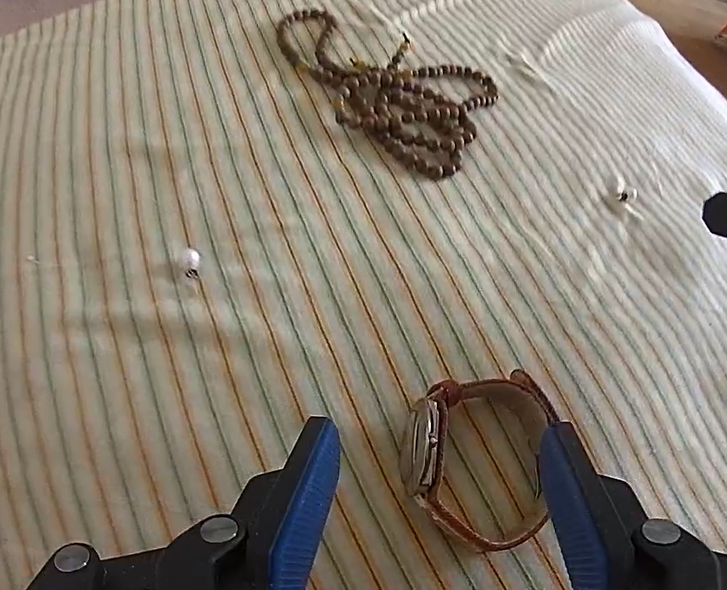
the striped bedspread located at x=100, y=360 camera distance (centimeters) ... 17
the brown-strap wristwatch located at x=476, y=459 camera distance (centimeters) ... 17
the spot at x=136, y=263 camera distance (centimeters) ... 19
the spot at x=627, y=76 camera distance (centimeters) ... 33
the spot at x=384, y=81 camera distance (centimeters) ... 25
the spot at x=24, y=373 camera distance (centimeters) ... 16
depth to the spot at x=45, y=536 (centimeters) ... 13
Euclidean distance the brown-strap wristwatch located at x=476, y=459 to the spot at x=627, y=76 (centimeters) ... 31
